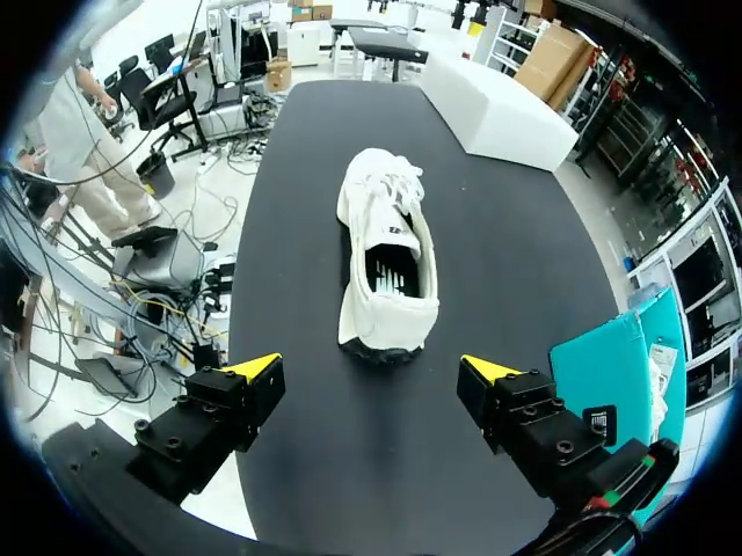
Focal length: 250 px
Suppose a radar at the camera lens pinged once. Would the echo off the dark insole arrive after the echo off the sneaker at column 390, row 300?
yes
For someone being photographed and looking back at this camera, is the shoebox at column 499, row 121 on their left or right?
left
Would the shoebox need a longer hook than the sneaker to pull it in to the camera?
yes
